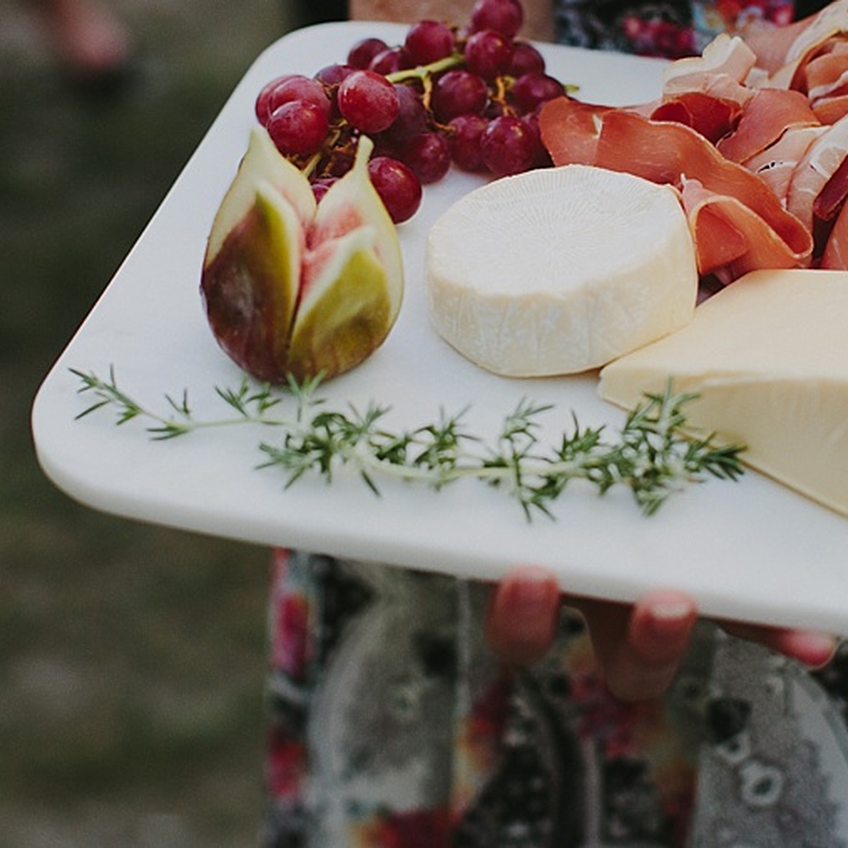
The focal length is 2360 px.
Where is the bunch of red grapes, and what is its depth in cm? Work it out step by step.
Pixel: (418, 106)
Endpoints: (271, 139), (556, 79)
Size in pixels = sqrt((556 - 271)^2 + (139 - 79)^2) = 291 px
Physical size ≈ 9.6 cm
Distance = focal length * physical size / size in pixels = 2360 * 9.6 / 291 = 77.9 cm
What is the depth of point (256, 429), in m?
0.69
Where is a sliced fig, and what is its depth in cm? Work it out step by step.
Pixel: (301, 268)
Endpoints: (261, 131), (308, 378)
Size in pixels = sqrt((308 - 261)^2 + (378 - 131)^2) = 251 px
Physical size ≈ 7.4 cm
Distance = focal length * physical size / size in pixels = 2360 * 7.4 / 251 = 69.6 cm
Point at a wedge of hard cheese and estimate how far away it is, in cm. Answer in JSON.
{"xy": [842, 378], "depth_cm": 65.8}
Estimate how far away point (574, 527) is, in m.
0.67
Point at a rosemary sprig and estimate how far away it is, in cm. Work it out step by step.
Pixel: (450, 444)
Endpoints: (84, 413), (741, 469)
Size in pixels = sqrt((741 - 84)^2 + (469 - 413)^2) = 659 px
Physical size ≈ 19.0 cm
Distance = focal length * physical size / size in pixels = 2360 * 19.0 / 659 = 68.0 cm
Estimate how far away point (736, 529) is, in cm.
67.1
